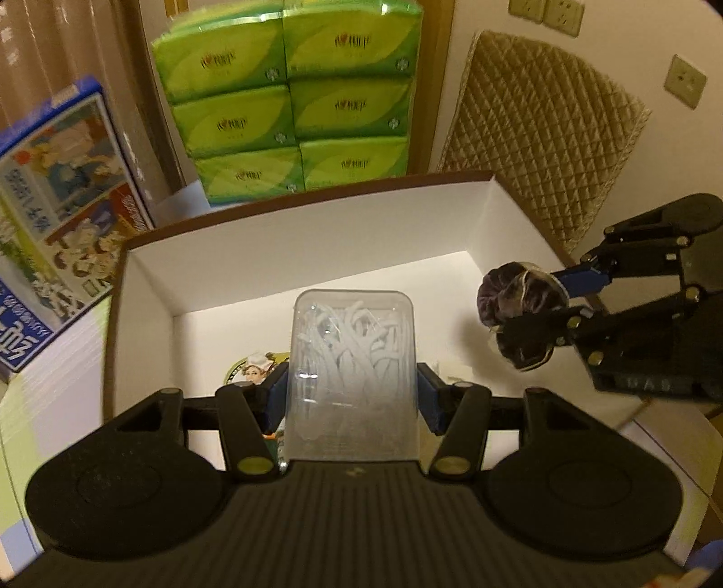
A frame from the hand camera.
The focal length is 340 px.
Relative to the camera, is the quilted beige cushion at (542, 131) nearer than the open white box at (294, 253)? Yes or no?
No
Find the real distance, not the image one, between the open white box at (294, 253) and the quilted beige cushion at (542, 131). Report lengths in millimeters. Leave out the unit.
644
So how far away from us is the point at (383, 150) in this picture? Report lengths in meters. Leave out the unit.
0.387
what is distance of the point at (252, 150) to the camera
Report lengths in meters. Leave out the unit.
0.357
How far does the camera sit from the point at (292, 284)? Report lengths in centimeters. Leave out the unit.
33.5
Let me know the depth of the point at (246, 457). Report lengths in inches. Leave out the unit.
2.5
